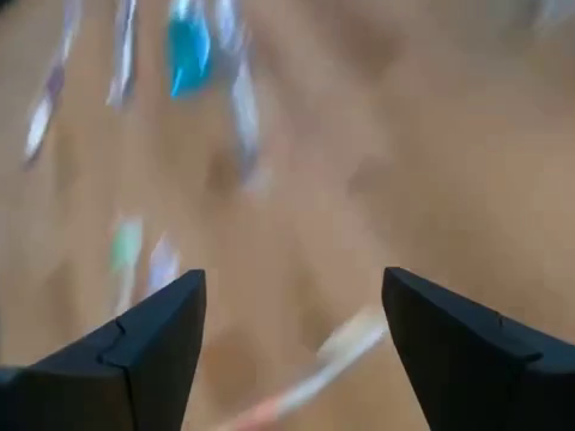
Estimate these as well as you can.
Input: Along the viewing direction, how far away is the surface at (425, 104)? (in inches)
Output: 9.0 in.
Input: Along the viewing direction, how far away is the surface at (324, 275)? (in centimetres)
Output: 22.0 cm.
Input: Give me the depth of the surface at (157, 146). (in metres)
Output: 0.305 m.
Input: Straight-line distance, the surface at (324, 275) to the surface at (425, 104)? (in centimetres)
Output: 11.5 cm.
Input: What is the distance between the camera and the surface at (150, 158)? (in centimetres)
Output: 30.3 cm.
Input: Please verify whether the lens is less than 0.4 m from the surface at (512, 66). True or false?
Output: True.
